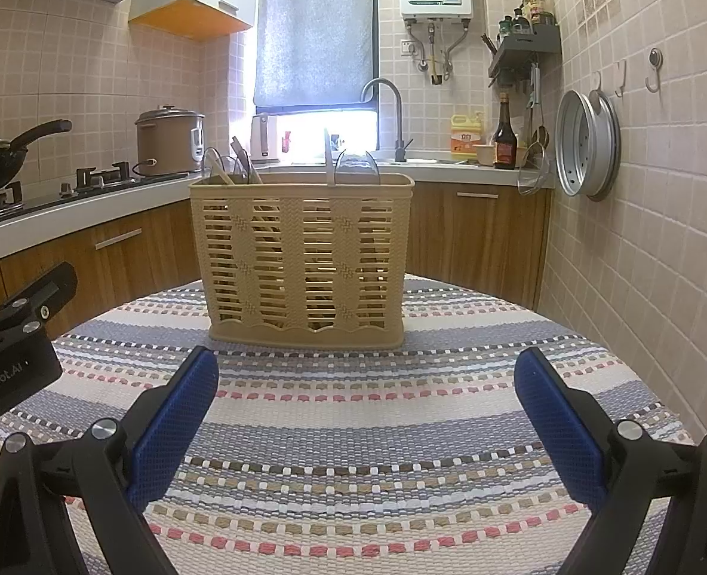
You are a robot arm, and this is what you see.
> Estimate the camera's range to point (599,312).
about 70.3 centimetres
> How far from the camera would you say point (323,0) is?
about 149.3 centimetres
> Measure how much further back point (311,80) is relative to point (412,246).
about 37.8 centimetres
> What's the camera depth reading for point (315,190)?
about 27.0 centimetres
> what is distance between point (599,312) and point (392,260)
about 67.0 centimetres
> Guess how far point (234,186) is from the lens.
about 27.4 centimetres
